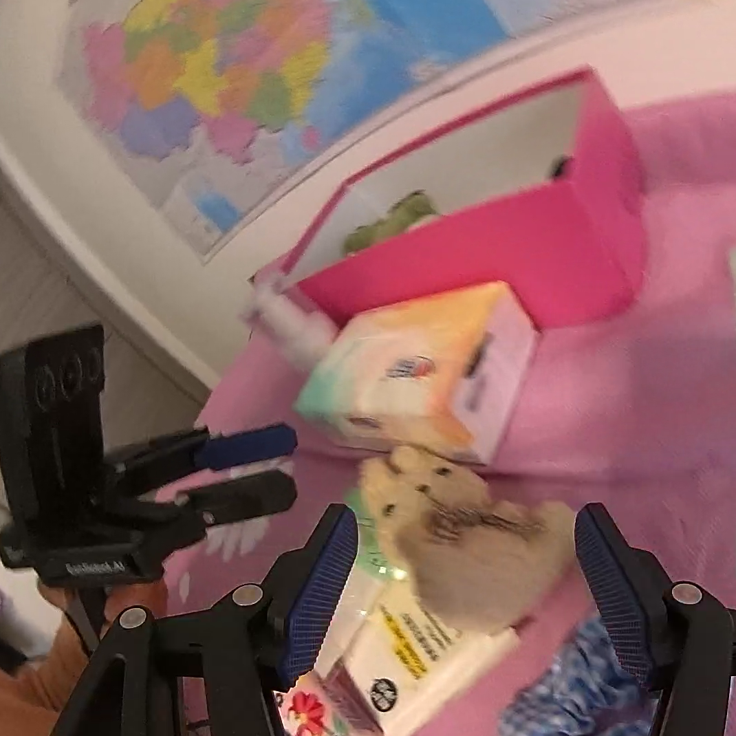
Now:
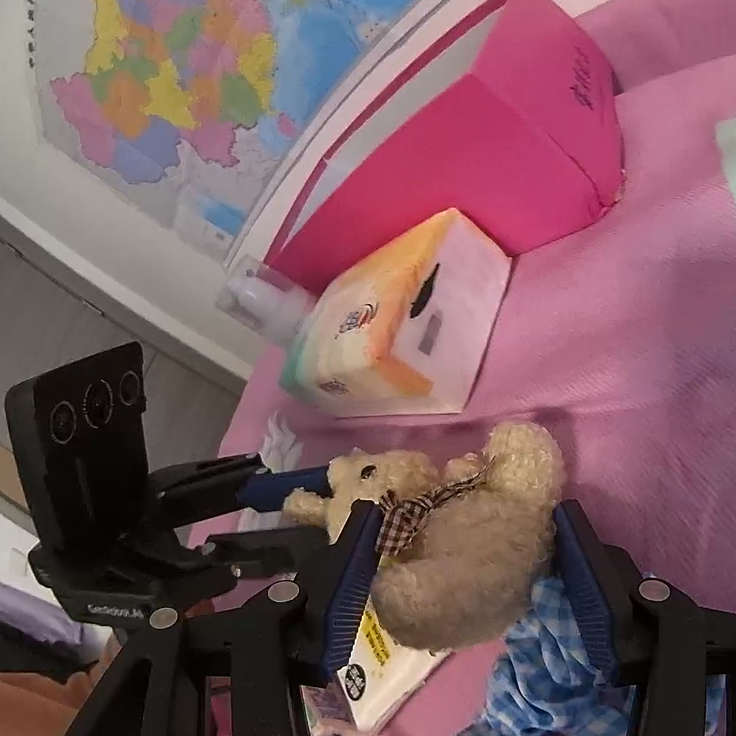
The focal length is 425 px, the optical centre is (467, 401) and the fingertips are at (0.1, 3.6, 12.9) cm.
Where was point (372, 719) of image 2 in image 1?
[402, 729]
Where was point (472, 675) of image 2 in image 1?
[505, 686]
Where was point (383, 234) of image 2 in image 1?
[425, 286]
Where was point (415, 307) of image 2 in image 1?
[469, 369]
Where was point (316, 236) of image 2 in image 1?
[358, 273]
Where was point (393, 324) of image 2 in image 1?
[451, 382]
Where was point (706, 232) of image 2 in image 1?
[712, 348]
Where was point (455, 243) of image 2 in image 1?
[502, 315]
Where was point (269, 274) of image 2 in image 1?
[296, 294]
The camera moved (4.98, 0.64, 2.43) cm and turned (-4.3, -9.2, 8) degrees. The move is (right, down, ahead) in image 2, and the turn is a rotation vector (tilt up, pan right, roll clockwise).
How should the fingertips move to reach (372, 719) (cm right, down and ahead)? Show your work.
In image 1: (402, 729)
Lens distortion: too large to triangulate
Estimated depth ≈ 12.4 cm
Right of the camera ≈ -3.6 cm
Down from the camera ≈ 12.0 cm
Offset = (right, down, depth) - fingertips = (-3.6, 12.0, 12.4) - (0.1, 3.6, 12.9) = (-3.7, 8.4, -0.5) cm
Between the fingers? no
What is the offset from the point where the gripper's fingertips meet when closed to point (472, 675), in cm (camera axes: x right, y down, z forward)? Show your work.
In image 1: (505, 686)
Lens distortion: too large to triangulate
Estimated depth ≈ 11.7 cm
Right of the camera ≈ 0.1 cm
Down from the camera ≈ 8.8 cm
Offset = (right, down, depth) - fingertips = (0.1, 8.8, 11.7) - (0.1, 3.6, 12.9) = (0.0, 5.2, -1.2) cm
Between the fingers? no
